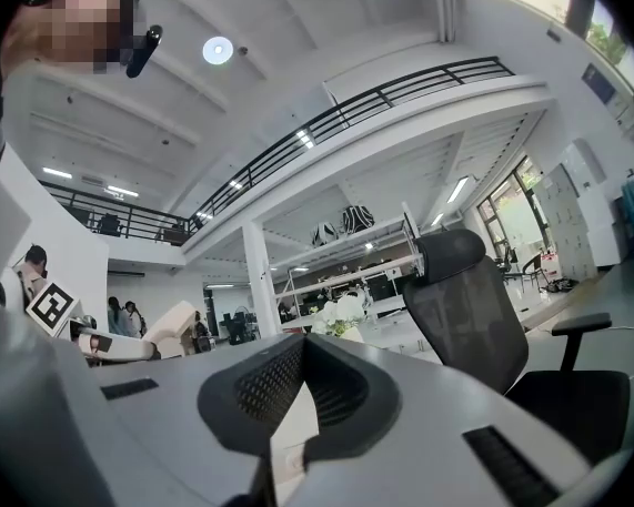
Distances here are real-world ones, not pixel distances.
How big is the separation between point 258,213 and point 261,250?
49.2 cm

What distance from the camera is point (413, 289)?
1.545 feet

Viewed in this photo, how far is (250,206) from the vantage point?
2.164m

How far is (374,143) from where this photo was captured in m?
1.490

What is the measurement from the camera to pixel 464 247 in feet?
1.633

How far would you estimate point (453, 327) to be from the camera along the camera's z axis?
0.404 metres

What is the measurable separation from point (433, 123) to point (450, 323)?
1.886 m

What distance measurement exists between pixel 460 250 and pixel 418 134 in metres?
1.498

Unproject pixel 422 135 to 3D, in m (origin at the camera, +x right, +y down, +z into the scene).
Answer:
(1.075, -1.181, 1.327)

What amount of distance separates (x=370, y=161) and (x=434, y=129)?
75.8cm

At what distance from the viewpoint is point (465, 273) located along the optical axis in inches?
19.50

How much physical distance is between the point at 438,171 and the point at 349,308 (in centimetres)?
308.4

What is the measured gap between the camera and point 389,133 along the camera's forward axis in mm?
1427

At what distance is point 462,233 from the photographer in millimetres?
523

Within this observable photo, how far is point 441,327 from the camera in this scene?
0.408 meters

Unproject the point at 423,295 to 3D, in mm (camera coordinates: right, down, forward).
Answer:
(326, 129, 459)

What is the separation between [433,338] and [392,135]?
5.950 ft

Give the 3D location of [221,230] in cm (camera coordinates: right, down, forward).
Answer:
(-151.7, -36.9, 242.9)
